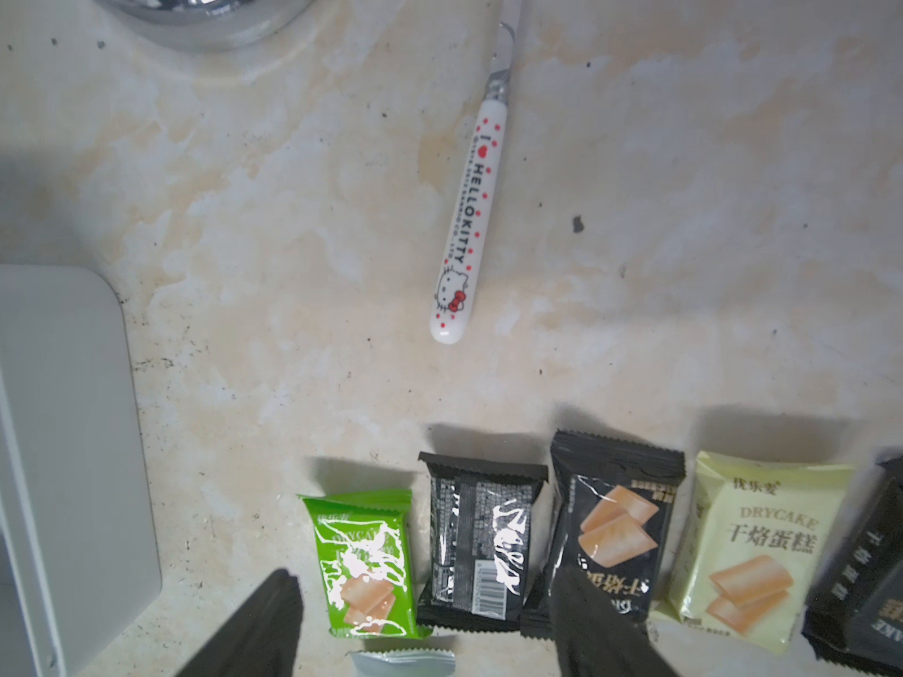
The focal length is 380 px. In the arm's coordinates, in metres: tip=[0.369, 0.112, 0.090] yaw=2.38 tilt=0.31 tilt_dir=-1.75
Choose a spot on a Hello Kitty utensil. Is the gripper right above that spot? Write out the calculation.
Hello Kitty utensil: pixel (460, 269)
Where the gripper would land: (461, 434)
Gap right in the picture ≈ -0.001 m
Gap up in the picture ≈ 0.067 m
Picture right, in the arm's axes = (cos(yaw), sin(yaw)) = (cos(2.38), sin(2.38)) = (-0.724, 0.690)
Picture up, in the arm's axes = (-sin(yaw), cos(yaw)) = (-0.690, -0.724)
Move = gap right * picture right + gap up * picture up = -0.001 * (-0.724, 0.690) + 0.067 * (-0.690, -0.724) = (-0.046, -0.049) m
New position = tip + move = (0.369, 0.112) + (-0.046, -0.049) = (0.323, 0.063) m
Length of the move = sqrt((-0.046)^2 + (-0.049)^2) = 0.067 m
Lined up (within 0.02 m)? 0.067 >= 0.02, so no
